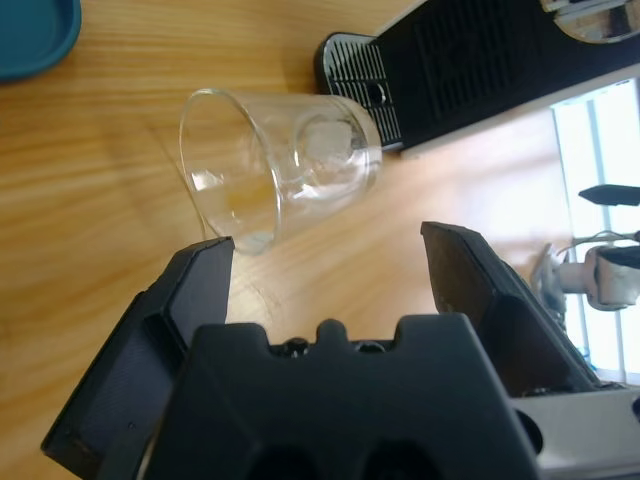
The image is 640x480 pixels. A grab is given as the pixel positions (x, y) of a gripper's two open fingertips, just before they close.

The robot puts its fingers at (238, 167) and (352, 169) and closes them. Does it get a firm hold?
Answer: No

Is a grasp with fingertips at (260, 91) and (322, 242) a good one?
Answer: Yes

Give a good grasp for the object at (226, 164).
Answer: [[269, 94], [334, 232]]

